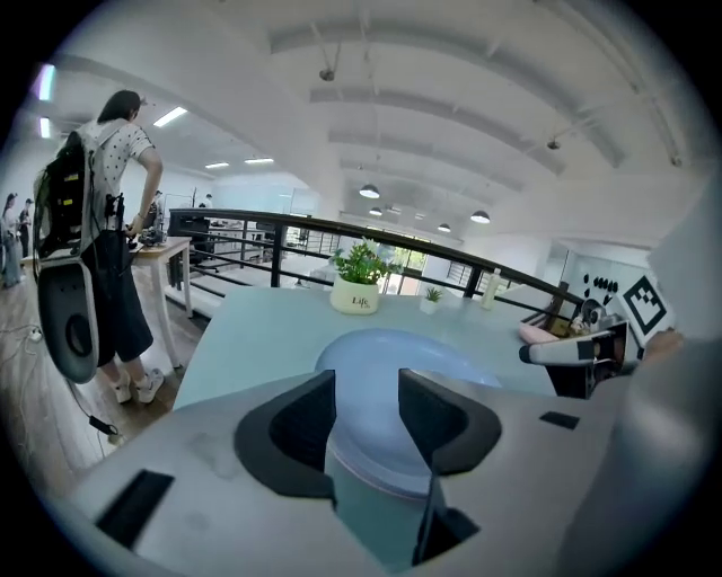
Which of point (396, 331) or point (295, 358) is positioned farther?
point (396, 331)

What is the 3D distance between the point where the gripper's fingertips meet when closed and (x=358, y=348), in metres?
0.15

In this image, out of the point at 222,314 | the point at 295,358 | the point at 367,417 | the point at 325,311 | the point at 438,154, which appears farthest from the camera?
the point at 438,154

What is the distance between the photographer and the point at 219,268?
2336mm

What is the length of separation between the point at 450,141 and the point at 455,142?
4.33 inches

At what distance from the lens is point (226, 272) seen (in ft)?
7.80

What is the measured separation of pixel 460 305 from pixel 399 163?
5.26m

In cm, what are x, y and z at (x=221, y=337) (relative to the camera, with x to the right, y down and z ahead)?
(-22.9, 8.1, 21.9)

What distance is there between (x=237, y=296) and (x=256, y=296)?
0.05 metres

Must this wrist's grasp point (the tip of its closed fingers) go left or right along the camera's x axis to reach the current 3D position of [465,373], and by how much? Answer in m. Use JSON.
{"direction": "right", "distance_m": 0.153}

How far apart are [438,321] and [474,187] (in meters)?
5.89

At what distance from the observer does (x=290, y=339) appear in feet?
0.88

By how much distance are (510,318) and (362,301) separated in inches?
32.59

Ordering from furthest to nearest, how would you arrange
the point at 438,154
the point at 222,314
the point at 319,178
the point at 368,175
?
the point at 368,175 > the point at 319,178 > the point at 438,154 > the point at 222,314

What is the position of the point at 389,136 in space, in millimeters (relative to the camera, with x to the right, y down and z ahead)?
(611, -3742, 3409)

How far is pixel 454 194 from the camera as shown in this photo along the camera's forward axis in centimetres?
504.2

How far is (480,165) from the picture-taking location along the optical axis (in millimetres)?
3362

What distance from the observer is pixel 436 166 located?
4.00 metres

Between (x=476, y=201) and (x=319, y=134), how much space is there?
206.78 inches

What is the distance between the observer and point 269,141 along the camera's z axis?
2.11 m

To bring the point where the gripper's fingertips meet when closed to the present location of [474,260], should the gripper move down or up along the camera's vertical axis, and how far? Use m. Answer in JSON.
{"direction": "up", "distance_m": 0.223}

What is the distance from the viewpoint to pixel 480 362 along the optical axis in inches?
12.01

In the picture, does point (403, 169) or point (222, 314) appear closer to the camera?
point (222, 314)

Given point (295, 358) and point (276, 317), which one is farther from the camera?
point (276, 317)

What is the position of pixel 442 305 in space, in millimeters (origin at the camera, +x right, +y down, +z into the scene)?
(322, 80, 669)

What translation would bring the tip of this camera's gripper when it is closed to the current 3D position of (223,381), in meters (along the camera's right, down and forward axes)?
(-0.178, 0.061, 0.045)

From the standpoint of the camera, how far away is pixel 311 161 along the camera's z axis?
3585 mm
